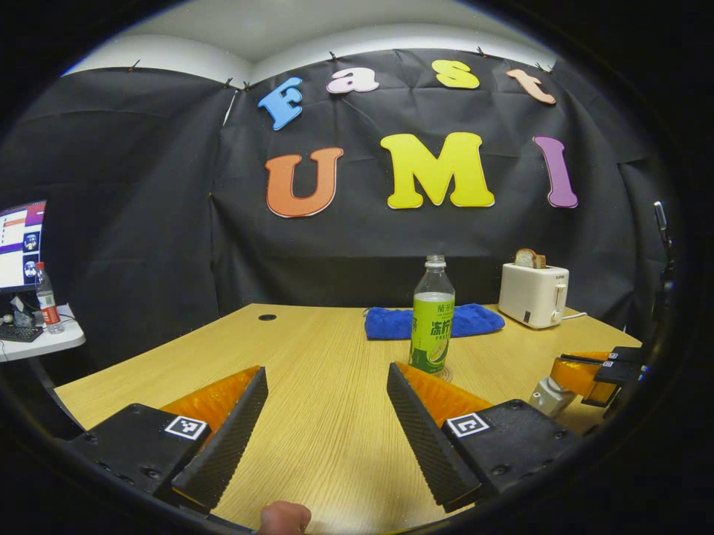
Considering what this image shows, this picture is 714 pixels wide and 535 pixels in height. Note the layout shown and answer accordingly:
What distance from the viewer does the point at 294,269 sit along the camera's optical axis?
712 millimetres

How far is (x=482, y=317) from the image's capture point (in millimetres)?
474

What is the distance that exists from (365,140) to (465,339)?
695 millimetres

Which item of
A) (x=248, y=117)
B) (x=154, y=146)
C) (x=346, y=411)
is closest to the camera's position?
(x=346, y=411)

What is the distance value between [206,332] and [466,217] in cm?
74.6

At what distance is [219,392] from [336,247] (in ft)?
1.987

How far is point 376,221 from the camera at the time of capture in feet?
2.170

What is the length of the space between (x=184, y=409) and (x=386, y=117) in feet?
2.903

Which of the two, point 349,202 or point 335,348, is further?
point 349,202

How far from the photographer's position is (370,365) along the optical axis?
0.340m

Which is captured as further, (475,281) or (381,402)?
(475,281)

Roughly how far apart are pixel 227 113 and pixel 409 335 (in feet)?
4.174

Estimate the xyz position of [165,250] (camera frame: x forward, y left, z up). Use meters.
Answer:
(0.587, 0.615, 0.070)

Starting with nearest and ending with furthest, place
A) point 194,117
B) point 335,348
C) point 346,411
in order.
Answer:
point 346,411 < point 335,348 < point 194,117

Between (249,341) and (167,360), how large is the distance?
17.2cm

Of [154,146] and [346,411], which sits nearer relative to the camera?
[346,411]

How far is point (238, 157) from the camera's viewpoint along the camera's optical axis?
762mm

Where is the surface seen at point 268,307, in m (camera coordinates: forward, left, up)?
(0.678, 0.266, -0.138)

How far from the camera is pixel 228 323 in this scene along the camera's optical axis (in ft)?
1.697

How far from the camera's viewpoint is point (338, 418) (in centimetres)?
20.8

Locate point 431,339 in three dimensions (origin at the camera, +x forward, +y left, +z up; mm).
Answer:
(281, -97, -103)

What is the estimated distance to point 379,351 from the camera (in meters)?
0.393

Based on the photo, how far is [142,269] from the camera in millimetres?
517
